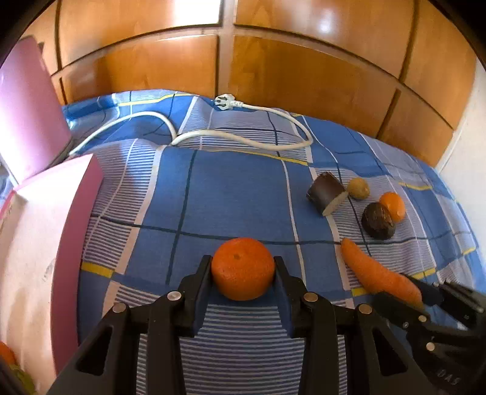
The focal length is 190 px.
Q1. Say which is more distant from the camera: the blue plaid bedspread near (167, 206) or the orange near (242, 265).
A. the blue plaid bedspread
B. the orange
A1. A.

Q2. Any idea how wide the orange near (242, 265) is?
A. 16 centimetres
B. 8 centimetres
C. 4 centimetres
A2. C.

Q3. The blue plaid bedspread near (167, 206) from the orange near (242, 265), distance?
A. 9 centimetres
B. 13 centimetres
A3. A.

